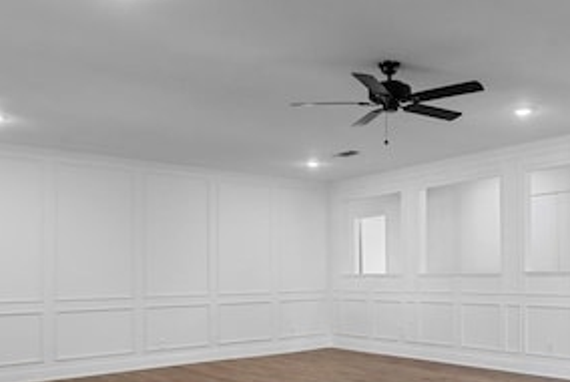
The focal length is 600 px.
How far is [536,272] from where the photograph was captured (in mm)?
6631

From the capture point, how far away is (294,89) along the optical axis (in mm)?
4942

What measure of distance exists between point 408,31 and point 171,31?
4.62ft

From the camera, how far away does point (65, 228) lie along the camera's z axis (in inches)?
304

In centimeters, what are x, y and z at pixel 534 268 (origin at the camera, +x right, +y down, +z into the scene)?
(326, 100, 739)

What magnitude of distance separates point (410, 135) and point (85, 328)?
4.51 metres

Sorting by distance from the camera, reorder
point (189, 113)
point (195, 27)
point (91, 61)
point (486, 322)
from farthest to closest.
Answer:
point (486, 322) → point (189, 113) → point (91, 61) → point (195, 27)

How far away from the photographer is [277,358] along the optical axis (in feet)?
27.8

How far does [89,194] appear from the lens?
312 inches

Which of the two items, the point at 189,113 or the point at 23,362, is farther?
the point at 23,362

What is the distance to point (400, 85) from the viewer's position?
162 inches

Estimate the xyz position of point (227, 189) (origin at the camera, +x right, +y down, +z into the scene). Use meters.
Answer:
(-0.75, 0.02, 8.99)

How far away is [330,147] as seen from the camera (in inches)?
282

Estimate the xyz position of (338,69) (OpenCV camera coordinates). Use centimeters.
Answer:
(40, -84, 440)

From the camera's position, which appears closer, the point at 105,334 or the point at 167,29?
the point at 167,29

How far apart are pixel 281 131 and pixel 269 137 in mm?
339

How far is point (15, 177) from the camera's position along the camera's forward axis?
7502 mm

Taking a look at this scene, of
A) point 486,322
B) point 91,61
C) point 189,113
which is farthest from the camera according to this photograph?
point 486,322

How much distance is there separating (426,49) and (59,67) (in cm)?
256

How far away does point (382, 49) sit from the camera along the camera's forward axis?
3.97m

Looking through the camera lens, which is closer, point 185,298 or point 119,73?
point 119,73

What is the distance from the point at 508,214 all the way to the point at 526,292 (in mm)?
978

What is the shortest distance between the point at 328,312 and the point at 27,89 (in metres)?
5.92
